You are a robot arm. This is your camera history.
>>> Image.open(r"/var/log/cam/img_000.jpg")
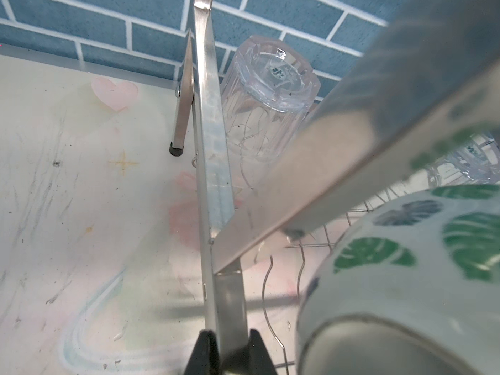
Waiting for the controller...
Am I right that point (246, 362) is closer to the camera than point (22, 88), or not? Yes.
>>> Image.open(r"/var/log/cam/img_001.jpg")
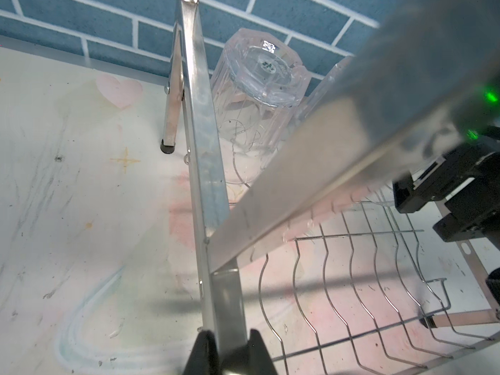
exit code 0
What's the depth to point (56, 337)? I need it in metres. 0.165
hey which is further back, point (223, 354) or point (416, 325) point (416, 325)
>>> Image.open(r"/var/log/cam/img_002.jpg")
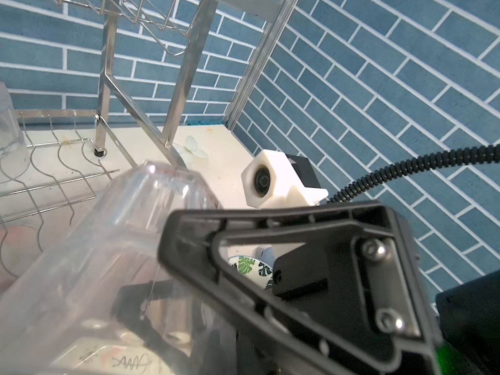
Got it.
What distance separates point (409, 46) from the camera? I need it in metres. 0.530
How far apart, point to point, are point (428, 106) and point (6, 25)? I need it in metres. 0.730
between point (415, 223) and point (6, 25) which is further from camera point (415, 223)
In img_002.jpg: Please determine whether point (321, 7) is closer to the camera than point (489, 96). No.
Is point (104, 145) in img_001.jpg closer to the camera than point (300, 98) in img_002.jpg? Yes.
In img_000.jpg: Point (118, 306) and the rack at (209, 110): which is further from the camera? point (118, 306)
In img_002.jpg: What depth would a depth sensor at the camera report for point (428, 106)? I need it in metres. 0.528
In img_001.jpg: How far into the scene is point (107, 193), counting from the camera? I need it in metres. 0.227
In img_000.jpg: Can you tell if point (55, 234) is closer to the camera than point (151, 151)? Yes.
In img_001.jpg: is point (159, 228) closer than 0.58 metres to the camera Yes.
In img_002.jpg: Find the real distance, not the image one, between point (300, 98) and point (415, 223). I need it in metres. 0.393
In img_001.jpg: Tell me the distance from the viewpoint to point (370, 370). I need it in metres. 0.254
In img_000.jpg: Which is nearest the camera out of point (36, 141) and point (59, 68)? point (36, 141)
